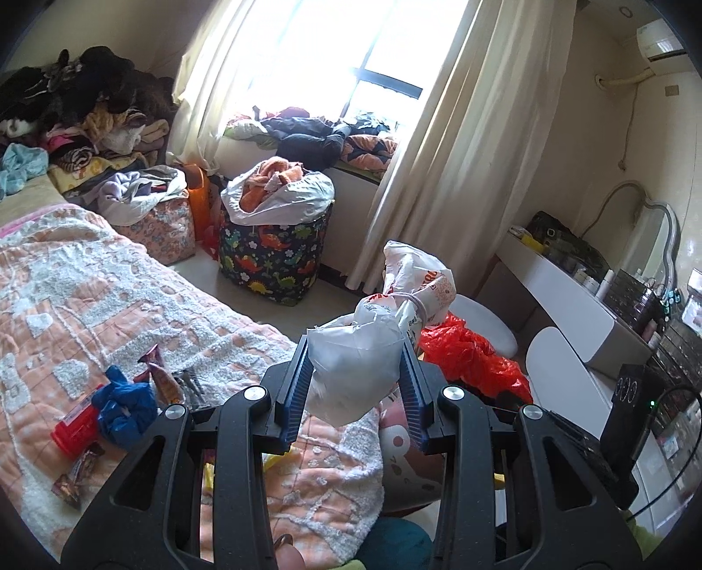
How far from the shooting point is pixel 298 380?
0.301 feet

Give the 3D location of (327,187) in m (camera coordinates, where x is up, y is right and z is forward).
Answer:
(0.415, -0.105, 1.179)

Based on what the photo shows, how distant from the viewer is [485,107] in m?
1.005

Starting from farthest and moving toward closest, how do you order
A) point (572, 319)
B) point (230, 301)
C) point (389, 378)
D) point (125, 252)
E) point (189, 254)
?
point (189, 254) > point (230, 301) > point (572, 319) > point (125, 252) > point (389, 378)

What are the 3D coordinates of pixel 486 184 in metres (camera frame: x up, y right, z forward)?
(0.446, 0.638, 1.102)

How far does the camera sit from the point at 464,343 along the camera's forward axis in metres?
0.224

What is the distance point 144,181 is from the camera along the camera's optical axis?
93.6 cm

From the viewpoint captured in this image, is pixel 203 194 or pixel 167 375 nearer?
pixel 167 375

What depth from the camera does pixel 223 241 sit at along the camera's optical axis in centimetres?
117.8

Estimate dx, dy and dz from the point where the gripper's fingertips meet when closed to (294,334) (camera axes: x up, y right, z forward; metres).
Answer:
(-0.209, -0.247, 1.020)

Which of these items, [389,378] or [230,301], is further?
[230,301]

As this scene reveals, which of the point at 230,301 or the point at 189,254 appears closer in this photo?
the point at 230,301

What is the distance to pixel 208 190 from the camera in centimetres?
140.2

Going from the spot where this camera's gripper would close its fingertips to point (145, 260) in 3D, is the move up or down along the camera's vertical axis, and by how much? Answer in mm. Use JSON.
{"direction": "up", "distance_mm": 68}

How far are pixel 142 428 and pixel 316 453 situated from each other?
0.610 feet

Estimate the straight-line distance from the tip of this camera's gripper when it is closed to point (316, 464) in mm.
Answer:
199

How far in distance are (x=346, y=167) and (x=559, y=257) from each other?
1.192m

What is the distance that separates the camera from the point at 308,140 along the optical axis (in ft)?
4.211

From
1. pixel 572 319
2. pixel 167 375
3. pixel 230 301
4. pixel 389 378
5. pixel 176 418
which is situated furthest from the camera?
pixel 230 301

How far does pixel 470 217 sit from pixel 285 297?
0.971 meters

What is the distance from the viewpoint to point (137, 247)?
42.2 cm

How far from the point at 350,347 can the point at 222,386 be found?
0.776 ft

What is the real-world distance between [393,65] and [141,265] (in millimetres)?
2206

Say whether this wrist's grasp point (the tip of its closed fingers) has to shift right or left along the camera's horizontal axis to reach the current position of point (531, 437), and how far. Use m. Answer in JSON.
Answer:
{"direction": "right", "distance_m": 0.051}

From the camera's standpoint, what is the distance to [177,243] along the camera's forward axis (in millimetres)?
1162

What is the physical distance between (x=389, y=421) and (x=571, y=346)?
583mm

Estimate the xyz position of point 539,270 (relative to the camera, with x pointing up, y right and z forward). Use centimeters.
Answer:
(3.4, 72.3, 85.2)
